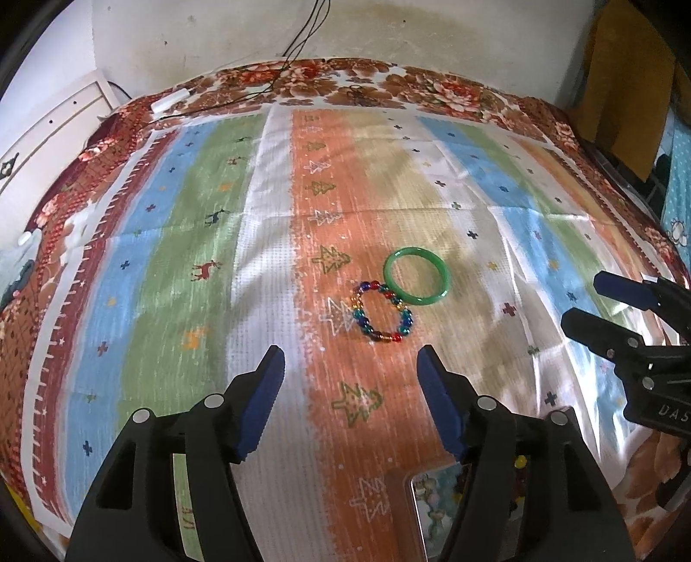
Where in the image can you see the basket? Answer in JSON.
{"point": null}
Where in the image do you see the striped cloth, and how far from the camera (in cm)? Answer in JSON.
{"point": [182, 260], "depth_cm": 26.3}
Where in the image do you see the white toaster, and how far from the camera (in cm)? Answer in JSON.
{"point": null, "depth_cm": null}
